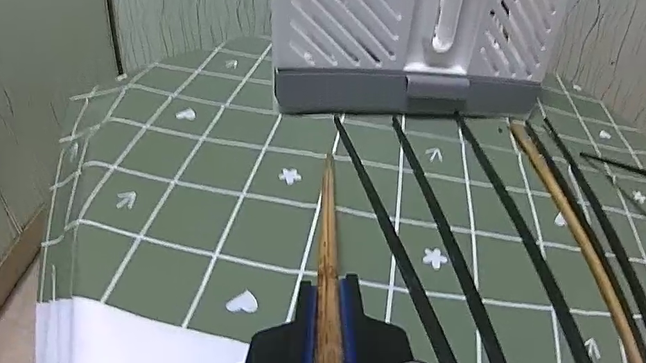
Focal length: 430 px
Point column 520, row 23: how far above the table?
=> Around 93 mm
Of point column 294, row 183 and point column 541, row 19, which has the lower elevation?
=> Point column 294, row 183
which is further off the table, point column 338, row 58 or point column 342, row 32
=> Point column 342, row 32
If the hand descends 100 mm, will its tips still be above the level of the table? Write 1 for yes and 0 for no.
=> 0
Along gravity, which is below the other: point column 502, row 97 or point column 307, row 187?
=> Point column 307, row 187
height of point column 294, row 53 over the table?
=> Around 51 mm
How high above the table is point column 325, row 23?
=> Around 77 mm
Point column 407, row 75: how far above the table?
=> Around 39 mm
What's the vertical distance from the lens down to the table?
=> Around 185 mm
